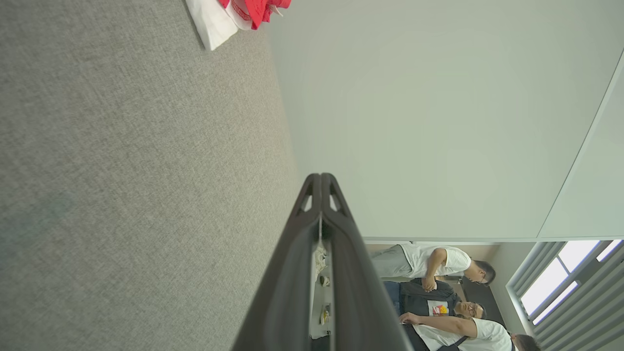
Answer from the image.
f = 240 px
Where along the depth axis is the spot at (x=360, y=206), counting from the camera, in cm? 92.8
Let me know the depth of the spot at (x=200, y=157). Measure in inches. 7.4
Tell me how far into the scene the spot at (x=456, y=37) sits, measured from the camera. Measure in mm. 583
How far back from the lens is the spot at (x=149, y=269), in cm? 14.9
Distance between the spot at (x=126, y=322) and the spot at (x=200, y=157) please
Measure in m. 0.116
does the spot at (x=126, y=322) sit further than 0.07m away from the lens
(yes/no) yes
